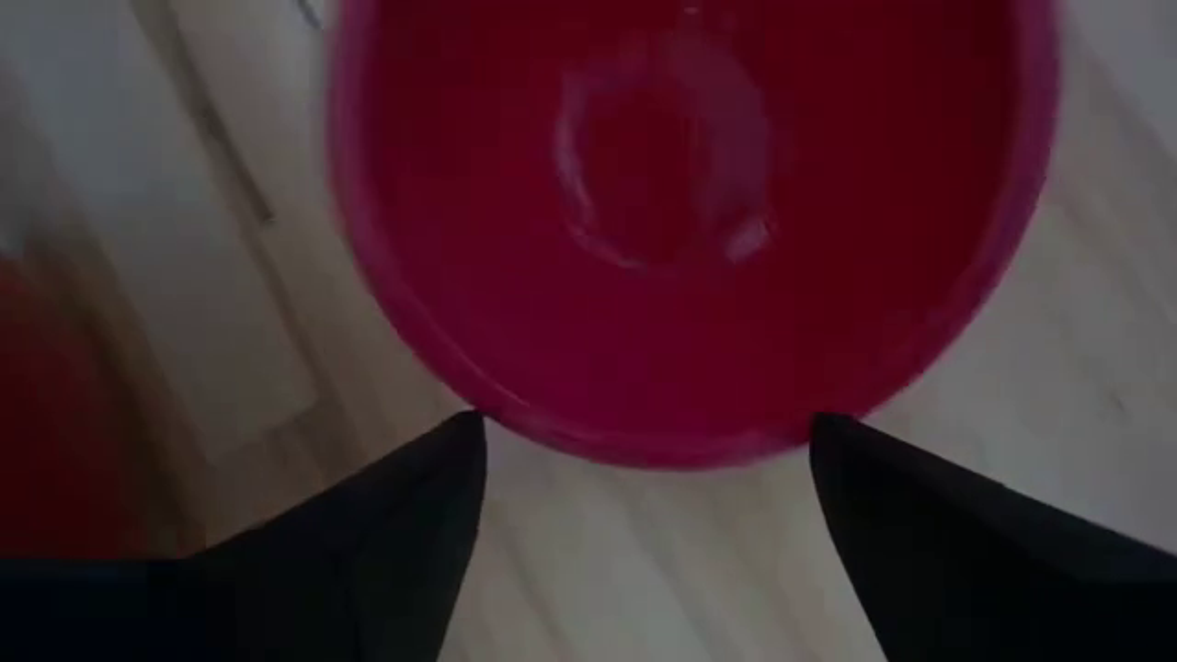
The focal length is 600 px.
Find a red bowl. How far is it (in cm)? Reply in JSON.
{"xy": [688, 195], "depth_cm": 13.4}
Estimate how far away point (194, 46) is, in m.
0.167
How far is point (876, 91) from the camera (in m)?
0.115
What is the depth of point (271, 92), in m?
0.163
